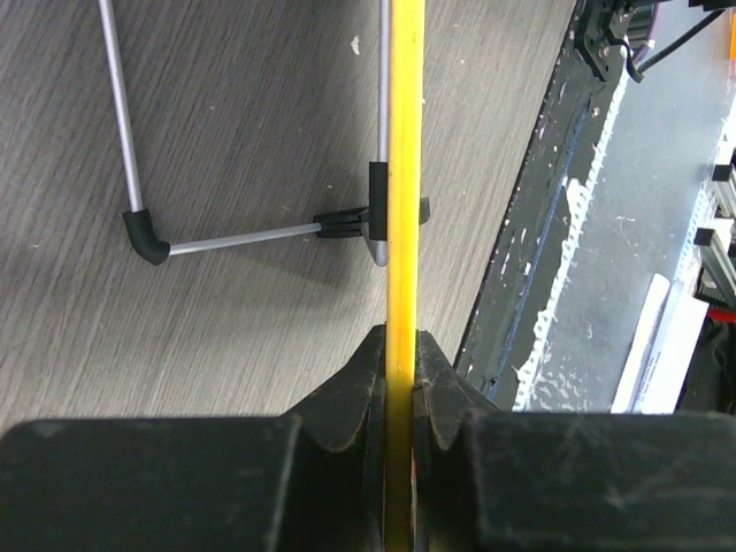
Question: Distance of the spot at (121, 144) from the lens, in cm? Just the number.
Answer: 22.0

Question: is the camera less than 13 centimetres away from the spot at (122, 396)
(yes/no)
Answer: No.

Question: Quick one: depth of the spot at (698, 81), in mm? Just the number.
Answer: 662

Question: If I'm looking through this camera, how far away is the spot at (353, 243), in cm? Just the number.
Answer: 31.2

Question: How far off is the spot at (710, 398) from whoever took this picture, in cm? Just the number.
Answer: 99.8

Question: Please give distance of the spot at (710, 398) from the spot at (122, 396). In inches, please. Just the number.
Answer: 45.4

